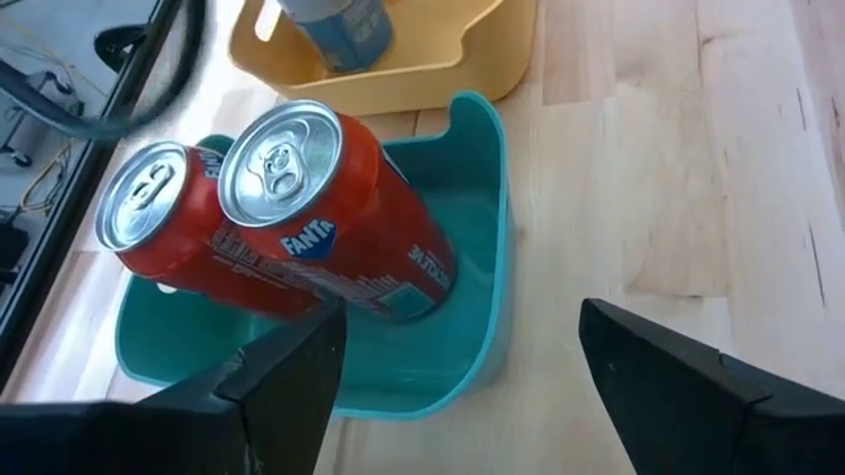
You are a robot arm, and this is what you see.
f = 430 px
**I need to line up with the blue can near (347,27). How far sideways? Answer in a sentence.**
The lateral move that lines the hand up with the blue can near (347,27) is 6.6 cm left.

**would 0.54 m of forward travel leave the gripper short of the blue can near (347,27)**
Nope.

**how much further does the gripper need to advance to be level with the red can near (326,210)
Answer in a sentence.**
The along-axis distance from the fingertips to the red can near (326,210) works out to 4.6 cm.

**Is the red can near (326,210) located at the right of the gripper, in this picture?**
Nope.

